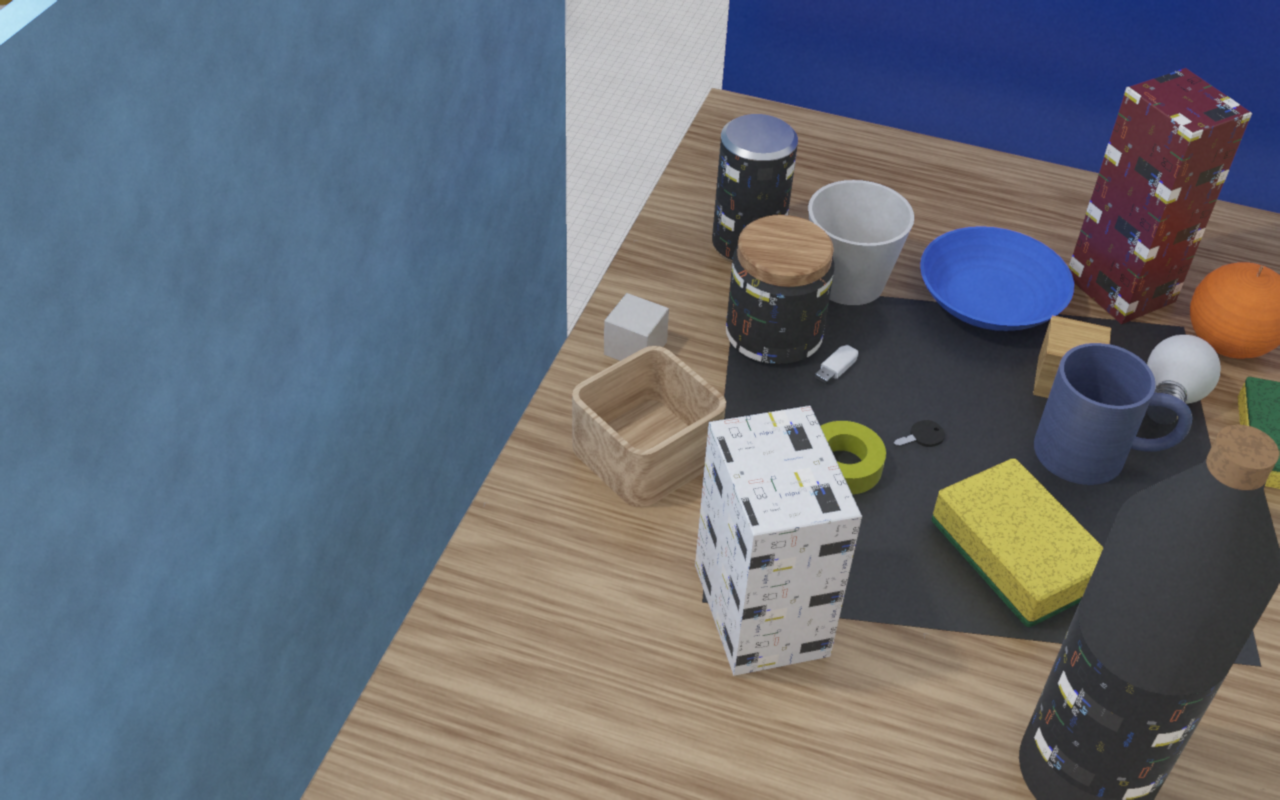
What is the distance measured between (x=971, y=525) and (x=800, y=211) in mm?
418

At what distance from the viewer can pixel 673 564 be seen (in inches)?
40.60

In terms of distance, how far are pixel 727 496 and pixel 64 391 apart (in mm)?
406

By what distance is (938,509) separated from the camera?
105.2 cm

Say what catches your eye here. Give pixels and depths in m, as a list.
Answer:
- box (1155, 192): 1.143 m
- cup (861, 223): 1.256 m

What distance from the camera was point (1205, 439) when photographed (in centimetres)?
113.7

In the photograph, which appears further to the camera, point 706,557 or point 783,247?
point 783,247

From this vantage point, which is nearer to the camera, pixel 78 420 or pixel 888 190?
pixel 78 420

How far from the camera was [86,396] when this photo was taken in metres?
0.849

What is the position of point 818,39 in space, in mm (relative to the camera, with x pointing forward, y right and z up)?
(1488, 188, 380)

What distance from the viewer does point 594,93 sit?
277.0 centimetres

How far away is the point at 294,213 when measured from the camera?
3.399ft

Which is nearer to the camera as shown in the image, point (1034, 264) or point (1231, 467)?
point (1231, 467)

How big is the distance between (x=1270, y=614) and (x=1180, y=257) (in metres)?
0.334

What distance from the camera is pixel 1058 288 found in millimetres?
1233

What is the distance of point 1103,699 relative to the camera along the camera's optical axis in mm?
809

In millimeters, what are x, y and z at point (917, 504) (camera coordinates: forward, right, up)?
(1079, 212, -80)

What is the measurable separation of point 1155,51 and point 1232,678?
66.9 centimetres
